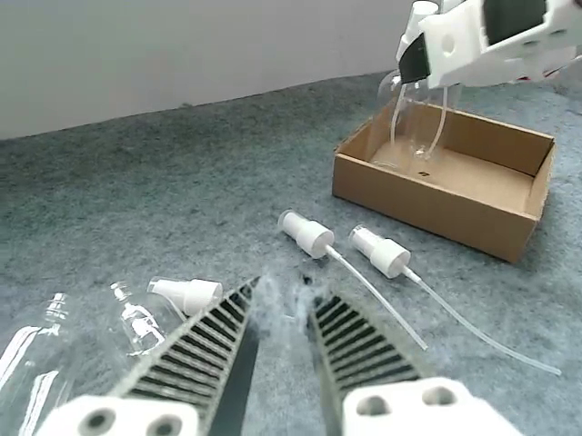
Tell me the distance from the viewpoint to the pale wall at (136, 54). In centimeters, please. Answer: Depth: 41.9cm.
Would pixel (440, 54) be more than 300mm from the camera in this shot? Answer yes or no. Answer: No.
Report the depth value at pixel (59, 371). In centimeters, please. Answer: Roughly 21.6cm from the viewpoint.
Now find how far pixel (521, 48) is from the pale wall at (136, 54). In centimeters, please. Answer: Roughly 36.1cm.
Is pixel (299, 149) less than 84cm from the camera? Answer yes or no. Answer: Yes.
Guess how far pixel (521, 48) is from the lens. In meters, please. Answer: Depth: 0.186m.
